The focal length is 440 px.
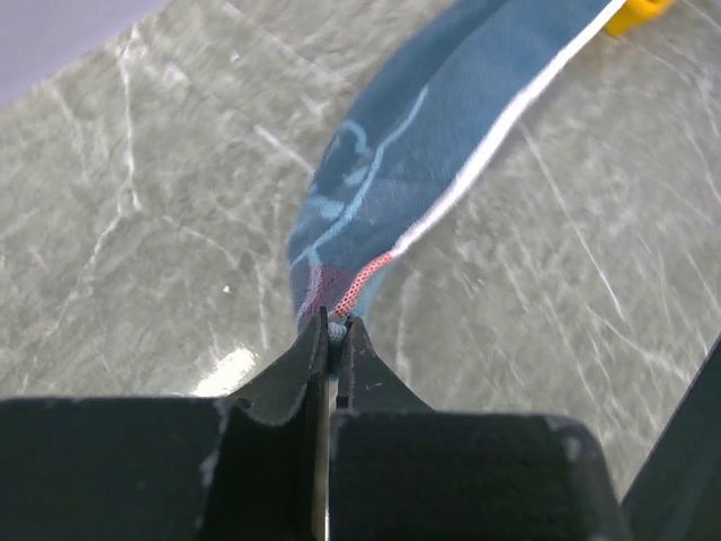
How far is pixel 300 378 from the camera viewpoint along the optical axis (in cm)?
9.1

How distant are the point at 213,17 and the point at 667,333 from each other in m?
0.616

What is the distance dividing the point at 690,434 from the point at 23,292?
2.214ft

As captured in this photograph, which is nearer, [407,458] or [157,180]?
[407,458]

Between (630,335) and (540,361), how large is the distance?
0.388 ft

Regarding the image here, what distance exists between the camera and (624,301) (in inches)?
19.47

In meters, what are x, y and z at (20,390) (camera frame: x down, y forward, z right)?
(0.097, 0.362, -0.281)

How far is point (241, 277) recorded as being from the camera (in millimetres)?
419

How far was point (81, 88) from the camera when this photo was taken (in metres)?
0.430

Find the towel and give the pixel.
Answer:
(406, 169)

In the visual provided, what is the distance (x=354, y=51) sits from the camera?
0.500m

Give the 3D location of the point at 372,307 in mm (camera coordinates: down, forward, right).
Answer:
(33, 437, 13)

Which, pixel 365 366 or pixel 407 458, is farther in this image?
pixel 365 366

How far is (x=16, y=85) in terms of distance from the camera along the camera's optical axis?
41.4 centimetres

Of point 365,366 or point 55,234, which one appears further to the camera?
point 55,234

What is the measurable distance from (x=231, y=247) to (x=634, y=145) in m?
0.504

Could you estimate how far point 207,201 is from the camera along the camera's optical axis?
0.429 m

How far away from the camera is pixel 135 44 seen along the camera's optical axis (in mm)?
451
